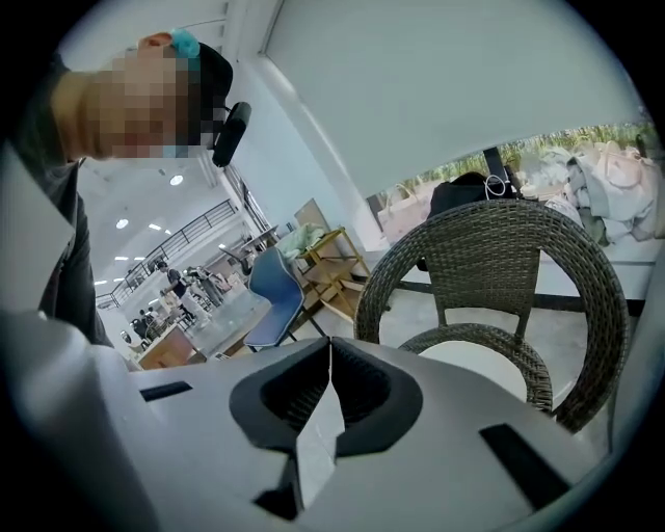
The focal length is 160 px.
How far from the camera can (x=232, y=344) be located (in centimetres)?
149.7

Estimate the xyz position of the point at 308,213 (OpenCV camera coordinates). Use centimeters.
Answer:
(-27.1, -53.5, 162.8)

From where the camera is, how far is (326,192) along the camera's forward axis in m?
1.181

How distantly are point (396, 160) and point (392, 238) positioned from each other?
1.600 feet

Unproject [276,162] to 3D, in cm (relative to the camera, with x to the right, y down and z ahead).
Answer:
(-59.7, -106.7, 144.7)

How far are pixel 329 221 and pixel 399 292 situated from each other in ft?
2.808

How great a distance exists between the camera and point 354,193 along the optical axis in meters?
1.178

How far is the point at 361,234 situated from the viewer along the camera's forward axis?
1.231 meters

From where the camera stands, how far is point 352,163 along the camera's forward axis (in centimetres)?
106.1

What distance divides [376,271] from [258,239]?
6.515 ft

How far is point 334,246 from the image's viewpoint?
147.5 cm

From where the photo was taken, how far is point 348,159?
1.060 metres

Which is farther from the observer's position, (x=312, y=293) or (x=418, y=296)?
(x=312, y=293)

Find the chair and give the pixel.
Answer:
[499,245]

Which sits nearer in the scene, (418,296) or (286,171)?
(418,296)

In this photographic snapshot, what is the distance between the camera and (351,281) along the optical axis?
1493mm

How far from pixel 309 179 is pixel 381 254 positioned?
86.5cm

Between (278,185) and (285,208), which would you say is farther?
(285,208)
